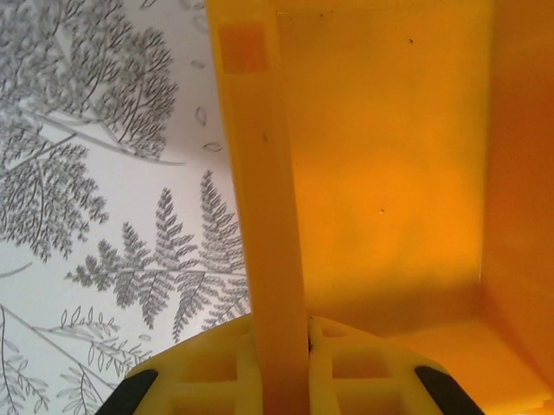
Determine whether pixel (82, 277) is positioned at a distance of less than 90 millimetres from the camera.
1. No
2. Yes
1
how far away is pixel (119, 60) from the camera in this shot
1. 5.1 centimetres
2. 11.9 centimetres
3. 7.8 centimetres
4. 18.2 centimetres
2
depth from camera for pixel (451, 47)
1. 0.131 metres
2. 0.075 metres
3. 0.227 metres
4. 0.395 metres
1
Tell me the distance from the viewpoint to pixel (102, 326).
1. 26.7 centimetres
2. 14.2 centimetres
2
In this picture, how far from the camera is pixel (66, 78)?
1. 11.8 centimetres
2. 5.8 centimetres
1
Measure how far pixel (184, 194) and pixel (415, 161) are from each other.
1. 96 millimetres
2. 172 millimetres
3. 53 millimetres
1
